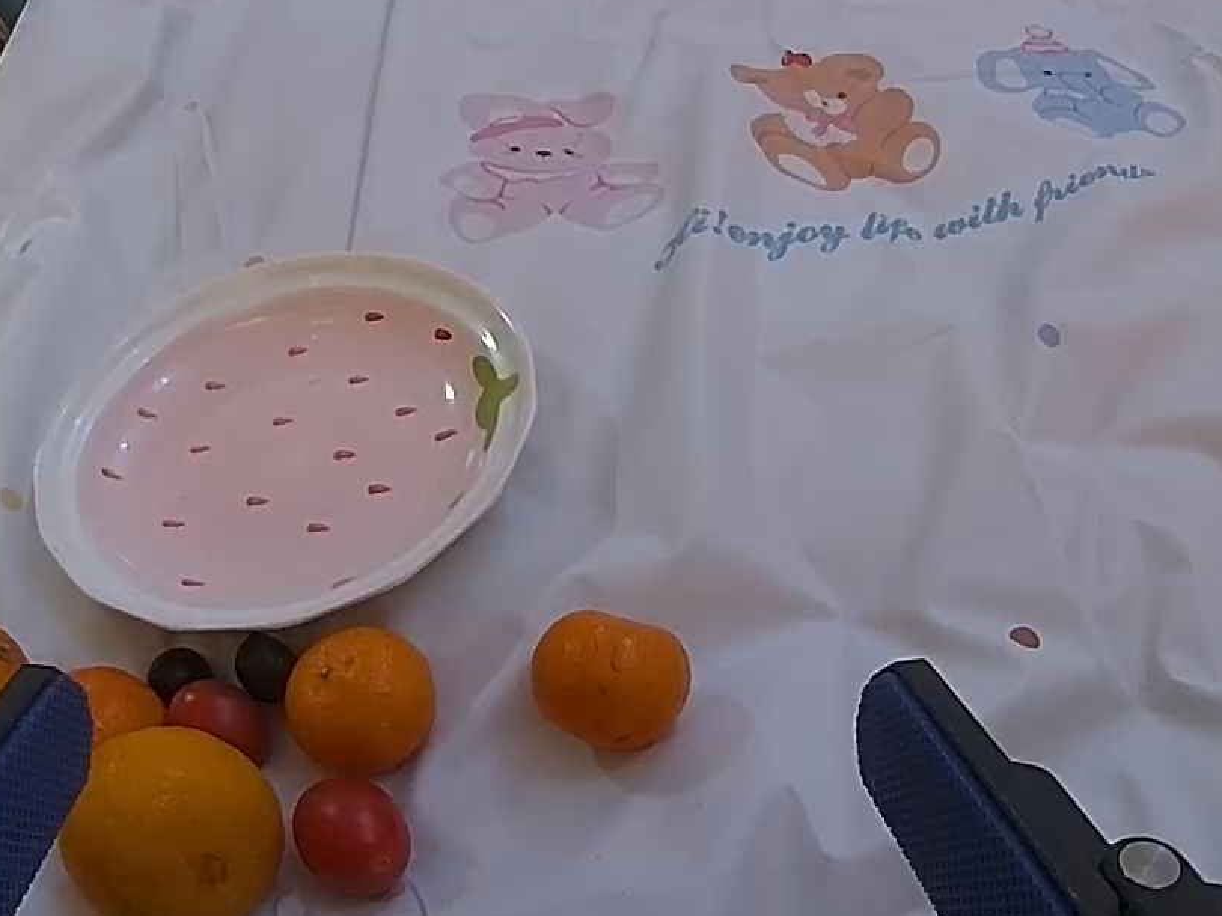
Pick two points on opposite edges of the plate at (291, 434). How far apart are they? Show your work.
Actual size ≈ 19.7 cm
Edges: (41, 531), (530, 351)
Size in pixels = sqrt((530 - 41)^2 + (531 - 351)^2) = 521 px
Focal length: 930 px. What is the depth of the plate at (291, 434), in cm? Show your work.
Depth = focal length * actual size / size in pixels = 930 * 19.7 / 521 = 35.2 cm
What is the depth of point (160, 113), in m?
0.566
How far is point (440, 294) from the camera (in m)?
0.393
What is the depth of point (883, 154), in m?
0.431
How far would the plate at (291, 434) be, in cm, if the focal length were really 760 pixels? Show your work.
Depth = focal length * actual size / size in pixels = 760 * 19.7 / 521 = 28.7 cm
